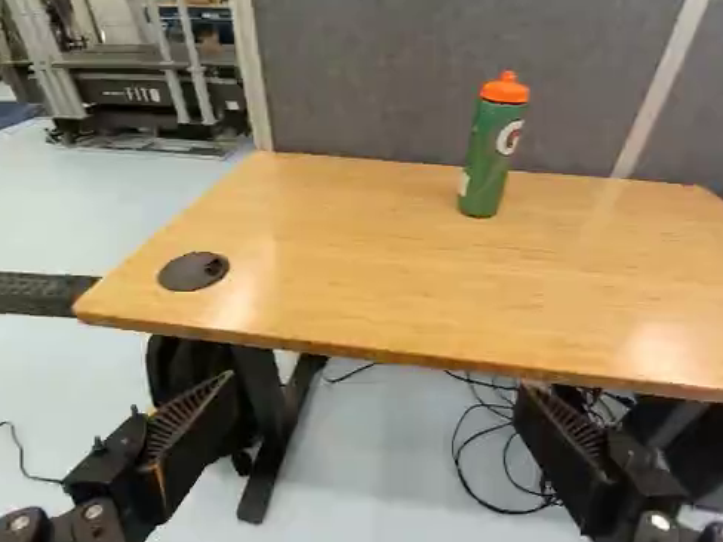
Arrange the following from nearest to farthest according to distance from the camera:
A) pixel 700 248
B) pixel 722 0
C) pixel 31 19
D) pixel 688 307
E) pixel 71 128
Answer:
pixel 688 307 < pixel 700 248 < pixel 722 0 < pixel 31 19 < pixel 71 128

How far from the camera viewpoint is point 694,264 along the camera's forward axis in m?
0.521

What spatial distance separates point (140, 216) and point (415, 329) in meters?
2.184

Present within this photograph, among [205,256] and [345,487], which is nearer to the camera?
[205,256]

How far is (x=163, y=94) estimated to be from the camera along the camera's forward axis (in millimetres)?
2710

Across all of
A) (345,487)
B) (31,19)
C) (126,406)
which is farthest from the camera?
(31,19)

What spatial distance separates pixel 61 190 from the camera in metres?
2.371

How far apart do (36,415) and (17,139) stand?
3406 mm

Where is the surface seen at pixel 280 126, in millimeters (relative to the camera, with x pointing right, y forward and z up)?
(-193, 891, 343)

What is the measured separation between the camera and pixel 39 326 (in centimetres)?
136.8

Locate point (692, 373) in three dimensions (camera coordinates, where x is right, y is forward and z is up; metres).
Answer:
(0.354, 0.349, -0.109)

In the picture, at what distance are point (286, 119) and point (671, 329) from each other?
0.845 meters

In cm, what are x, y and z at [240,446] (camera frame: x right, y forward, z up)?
(-33.5, 94.2, -48.8)

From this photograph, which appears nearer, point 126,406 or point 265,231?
point 265,231

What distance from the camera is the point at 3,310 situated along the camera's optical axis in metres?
1.441

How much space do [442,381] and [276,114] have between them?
0.925 meters

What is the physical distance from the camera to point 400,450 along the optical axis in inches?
37.72

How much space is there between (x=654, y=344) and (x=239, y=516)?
36.65 inches

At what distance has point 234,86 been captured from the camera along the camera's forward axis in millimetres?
2699

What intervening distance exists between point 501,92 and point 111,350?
1435mm

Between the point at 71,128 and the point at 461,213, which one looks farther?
the point at 71,128

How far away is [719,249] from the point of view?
1.828 feet

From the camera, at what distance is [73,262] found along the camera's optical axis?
171.1cm
